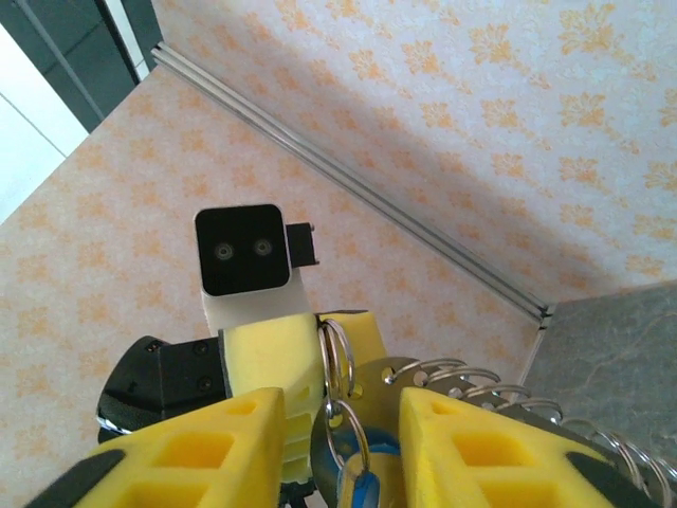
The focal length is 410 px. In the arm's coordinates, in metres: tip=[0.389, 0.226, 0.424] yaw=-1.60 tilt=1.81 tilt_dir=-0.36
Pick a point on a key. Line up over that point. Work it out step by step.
Key: at (358, 484)
Where the gripper would land: (367, 422)
Error right in the picture ≈ -0.011 m
Error up in the picture ≈ -0.005 m
Picture right, in the arm's axes = (cos(yaw), sin(yaw)) = (cos(-1.60), sin(-1.60)) = (-0.029, -1.000)
Picture up, in the arm's axes = (-sin(yaw), cos(yaw)) = (1.000, -0.029)
Move = error right × picture right + error up × picture up = -0.011 × (-0.029, -1.000) + (-0.005) × (1.000, -0.029) = (-0.005, 0.011) m
Target = tip + move = (0.389, 0.226) + (-0.005, 0.011) = (0.384, 0.237) m
Length of the move = √((-0.005)² + 0.011²) = 0.012 m
Lined up already (within 0.02 m)? 0.012 < 0.02, so yes
